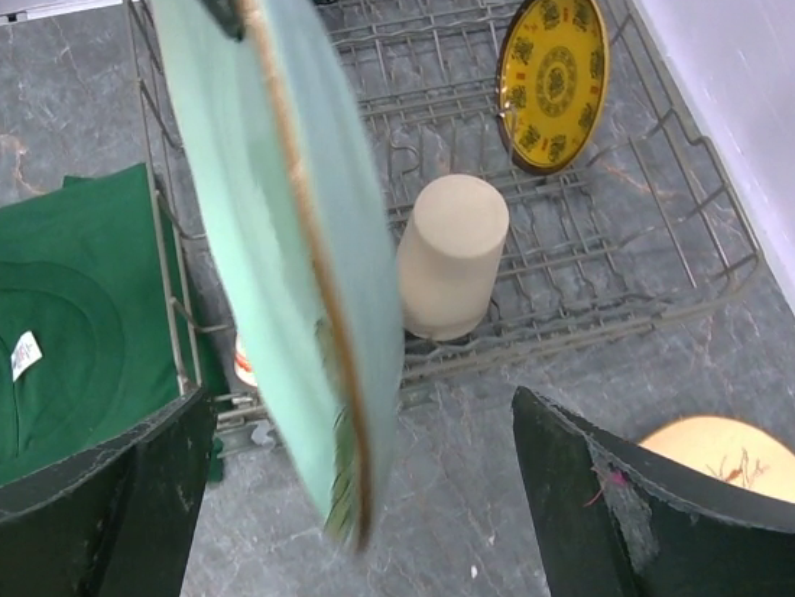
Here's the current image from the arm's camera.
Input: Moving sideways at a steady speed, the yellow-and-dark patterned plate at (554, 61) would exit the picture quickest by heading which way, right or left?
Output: right
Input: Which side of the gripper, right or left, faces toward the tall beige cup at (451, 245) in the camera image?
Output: right
